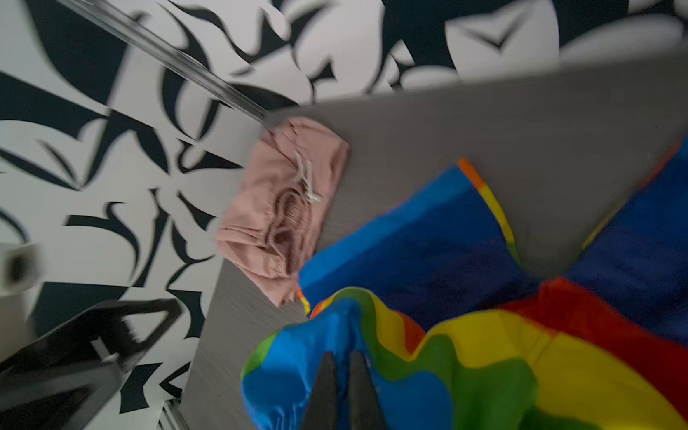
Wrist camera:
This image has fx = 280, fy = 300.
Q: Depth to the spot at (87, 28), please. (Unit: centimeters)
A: It's 50.3 cm away.
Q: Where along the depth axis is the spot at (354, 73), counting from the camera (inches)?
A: About 19.2 in from the camera.
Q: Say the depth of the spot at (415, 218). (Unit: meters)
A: I'd say 0.375 m.
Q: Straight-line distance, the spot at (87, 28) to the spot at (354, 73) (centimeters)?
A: Close to 49.8 cm.
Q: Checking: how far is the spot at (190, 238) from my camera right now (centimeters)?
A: 69.1 cm or so.
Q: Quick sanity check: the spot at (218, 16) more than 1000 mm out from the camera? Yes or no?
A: no
